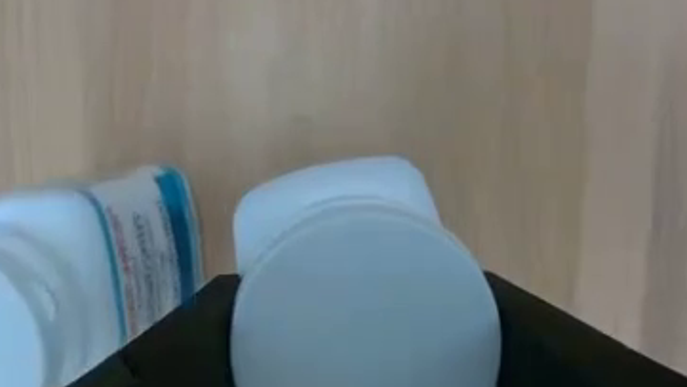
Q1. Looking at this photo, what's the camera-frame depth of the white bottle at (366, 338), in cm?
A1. 8.6

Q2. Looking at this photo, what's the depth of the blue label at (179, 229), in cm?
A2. 16.5

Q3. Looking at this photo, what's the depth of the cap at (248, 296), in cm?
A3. 8.4

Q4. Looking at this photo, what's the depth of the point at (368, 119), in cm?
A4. 17.7

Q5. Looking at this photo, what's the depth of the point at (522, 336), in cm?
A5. 8.4

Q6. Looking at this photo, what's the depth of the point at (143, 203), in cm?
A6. 15.1

